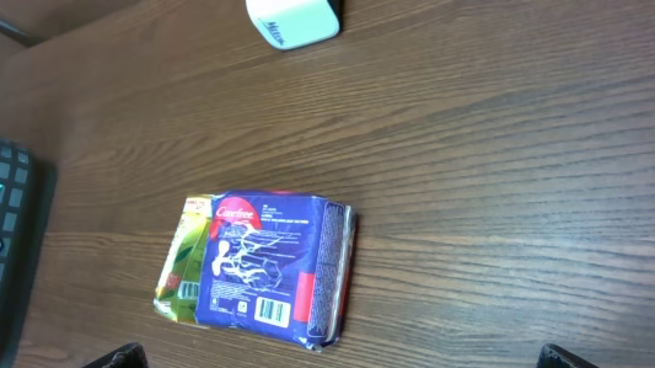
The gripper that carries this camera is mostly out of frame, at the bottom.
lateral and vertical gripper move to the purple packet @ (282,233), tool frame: Left 5 centimetres, down 8 centimetres
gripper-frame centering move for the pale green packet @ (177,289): Left 15 centimetres, down 15 centimetres
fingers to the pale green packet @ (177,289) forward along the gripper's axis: 24 centimetres
